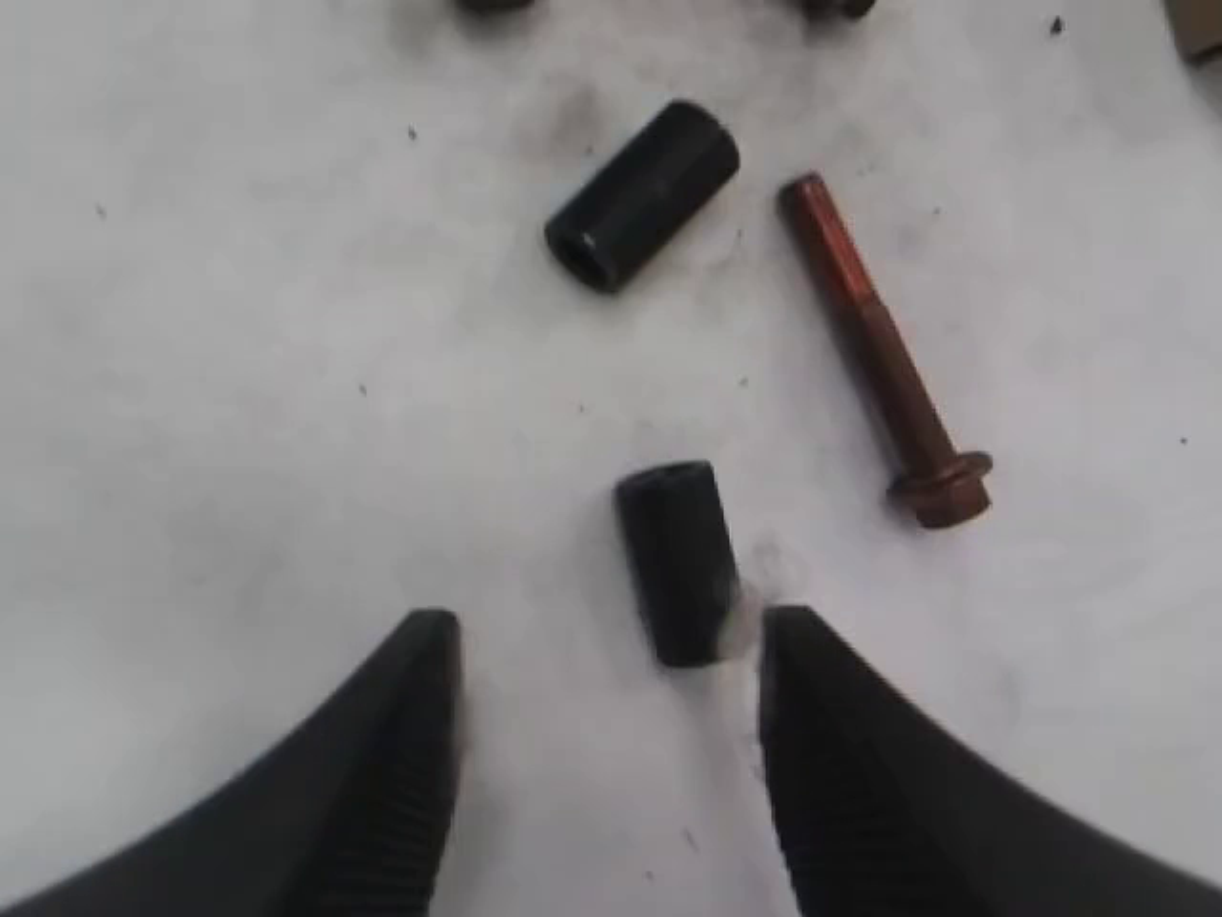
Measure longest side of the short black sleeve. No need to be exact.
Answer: About 36 mm
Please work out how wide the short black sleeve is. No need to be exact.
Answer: About 19 mm
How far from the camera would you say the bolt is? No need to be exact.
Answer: About 184 mm
